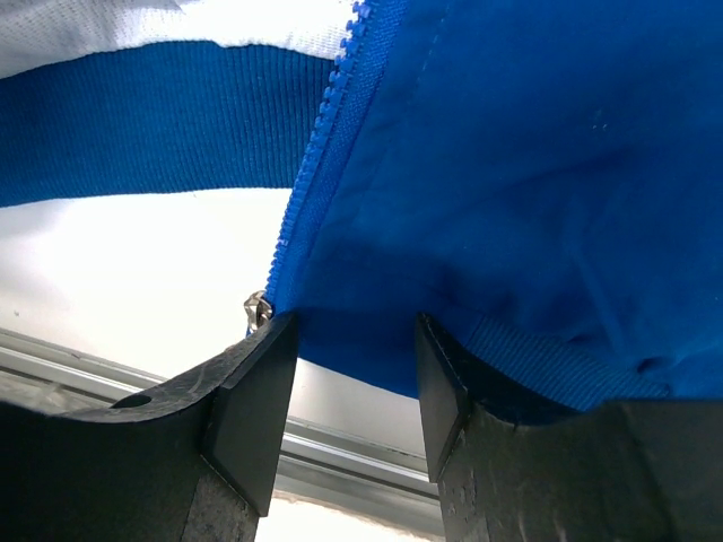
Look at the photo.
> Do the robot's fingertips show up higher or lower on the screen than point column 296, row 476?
higher
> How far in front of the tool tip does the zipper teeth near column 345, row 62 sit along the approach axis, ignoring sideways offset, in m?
0.022
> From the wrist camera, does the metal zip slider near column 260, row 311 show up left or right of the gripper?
left
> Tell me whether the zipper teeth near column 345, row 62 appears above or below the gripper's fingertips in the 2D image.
above
